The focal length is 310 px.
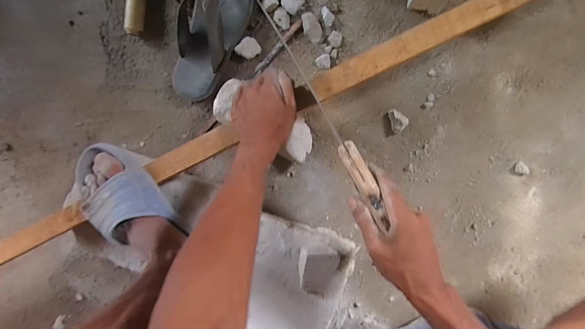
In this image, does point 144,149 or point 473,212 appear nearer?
point 473,212

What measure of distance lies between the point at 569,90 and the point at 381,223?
0.469m

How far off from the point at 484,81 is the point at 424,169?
18.7cm

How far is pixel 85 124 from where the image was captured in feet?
2.158

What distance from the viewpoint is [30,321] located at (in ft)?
2.474

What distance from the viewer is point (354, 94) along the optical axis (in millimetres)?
590

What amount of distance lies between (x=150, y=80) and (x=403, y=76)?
500mm

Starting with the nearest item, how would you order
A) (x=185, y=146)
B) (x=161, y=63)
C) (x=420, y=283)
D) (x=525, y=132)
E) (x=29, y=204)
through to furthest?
(x=420, y=283), (x=185, y=146), (x=525, y=132), (x=161, y=63), (x=29, y=204)

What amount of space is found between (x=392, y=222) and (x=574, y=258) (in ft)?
1.550

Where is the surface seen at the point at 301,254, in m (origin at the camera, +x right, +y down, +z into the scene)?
(0.015, 0.150, 0.517)

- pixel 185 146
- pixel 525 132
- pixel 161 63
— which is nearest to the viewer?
pixel 185 146

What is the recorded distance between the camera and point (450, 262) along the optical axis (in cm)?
59.7

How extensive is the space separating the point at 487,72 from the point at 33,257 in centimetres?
101.5

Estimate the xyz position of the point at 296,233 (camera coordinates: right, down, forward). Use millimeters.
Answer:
(8, 120, 541)

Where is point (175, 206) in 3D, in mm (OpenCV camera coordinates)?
(-208, 75, 556)

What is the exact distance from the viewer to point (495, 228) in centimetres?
57.9

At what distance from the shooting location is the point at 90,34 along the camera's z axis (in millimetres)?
643

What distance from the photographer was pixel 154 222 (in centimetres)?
46.8

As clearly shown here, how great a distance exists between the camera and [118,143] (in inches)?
25.64

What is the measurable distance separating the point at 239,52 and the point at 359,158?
351 millimetres

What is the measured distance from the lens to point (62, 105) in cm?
67.3

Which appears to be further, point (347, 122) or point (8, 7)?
point (8, 7)

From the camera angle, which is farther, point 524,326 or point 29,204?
point 29,204
